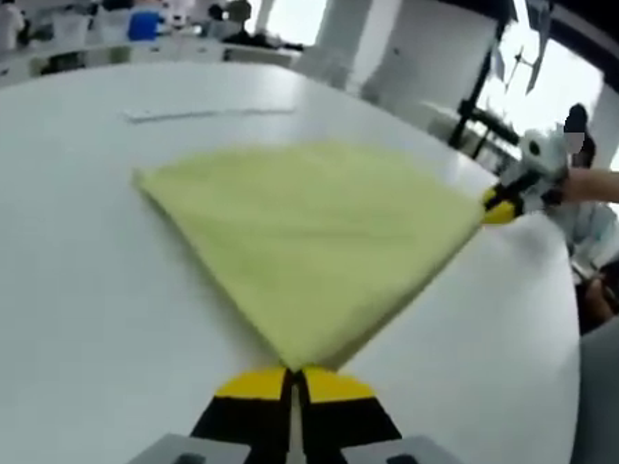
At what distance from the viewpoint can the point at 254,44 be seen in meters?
2.377

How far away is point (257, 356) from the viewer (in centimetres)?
13.5

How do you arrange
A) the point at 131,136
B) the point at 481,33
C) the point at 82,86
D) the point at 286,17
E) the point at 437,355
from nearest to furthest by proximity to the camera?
1. the point at 437,355
2. the point at 131,136
3. the point at 82,86
4. the point at 481,33
5. the point at 286,17

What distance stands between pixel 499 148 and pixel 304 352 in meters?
2.195

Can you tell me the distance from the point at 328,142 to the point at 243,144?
13.1cm

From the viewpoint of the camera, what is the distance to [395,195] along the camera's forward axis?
1.053ft

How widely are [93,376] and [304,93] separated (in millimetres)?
763

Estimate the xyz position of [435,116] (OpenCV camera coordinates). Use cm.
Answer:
(97.4, -88.6, 198.5)

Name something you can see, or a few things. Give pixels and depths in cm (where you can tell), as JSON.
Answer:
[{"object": "template strip", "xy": [209, 113], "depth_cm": 40.5}, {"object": "white table", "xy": [6, 292]}]

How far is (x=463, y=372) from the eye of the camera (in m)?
0.159

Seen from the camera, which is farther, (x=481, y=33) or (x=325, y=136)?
(x=481, y=33)

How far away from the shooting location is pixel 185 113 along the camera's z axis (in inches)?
14.91

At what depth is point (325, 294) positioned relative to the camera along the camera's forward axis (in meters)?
0.172

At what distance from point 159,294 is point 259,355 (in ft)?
0.213

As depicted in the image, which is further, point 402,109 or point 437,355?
point 402,109

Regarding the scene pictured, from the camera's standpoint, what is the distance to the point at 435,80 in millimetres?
4001

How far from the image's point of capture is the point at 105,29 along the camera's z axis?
1.358 m

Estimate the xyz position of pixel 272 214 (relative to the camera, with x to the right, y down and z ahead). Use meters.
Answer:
(-0.028, -0.013, 0.224)
